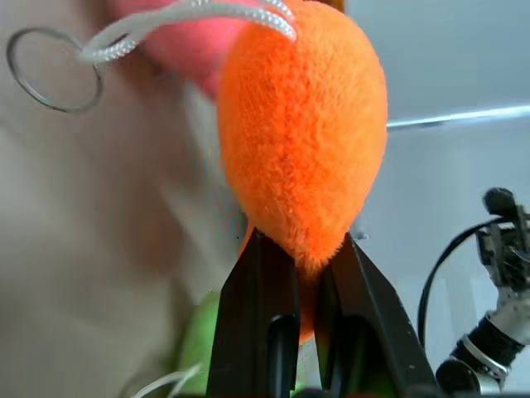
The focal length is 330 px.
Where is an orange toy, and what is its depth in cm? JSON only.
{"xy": [302, 141], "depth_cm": 6.0}
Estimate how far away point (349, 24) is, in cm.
6.5
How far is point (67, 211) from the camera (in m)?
0.09
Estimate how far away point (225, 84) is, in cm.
6.6
